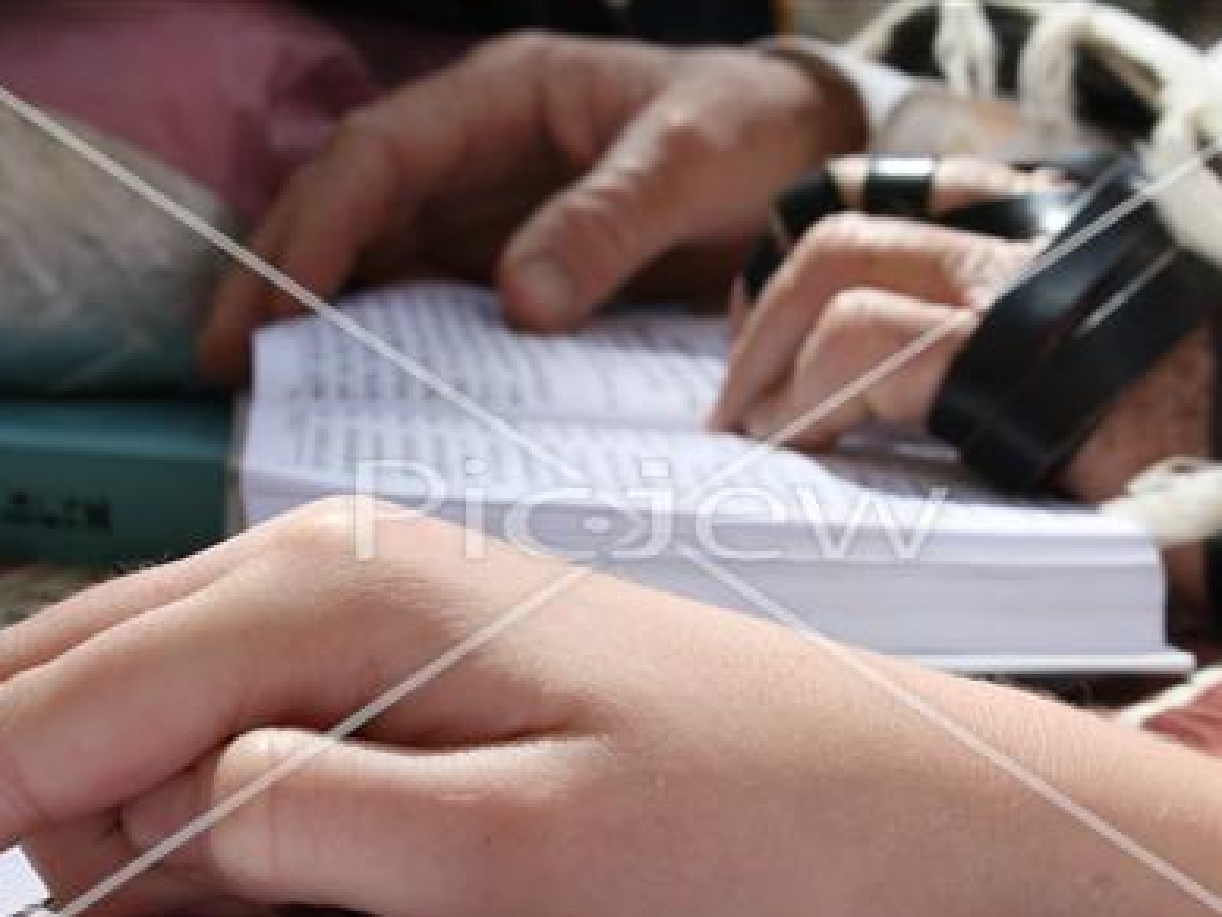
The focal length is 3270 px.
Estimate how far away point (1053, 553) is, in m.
0.796
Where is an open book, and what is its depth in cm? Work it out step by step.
Position in the image: (685, 483)
Endpoints: (259, 360), (1185, 663)
Size in the image = √((1185 - 259)² + (663 - 360)²) = 974 px
Actual size ≈ 24.0 cm
Depth = focal length × actual size / size in the image = 3270 × 24.0 / 974 = 80.6 cm
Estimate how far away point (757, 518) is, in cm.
78.0
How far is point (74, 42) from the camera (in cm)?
104.2
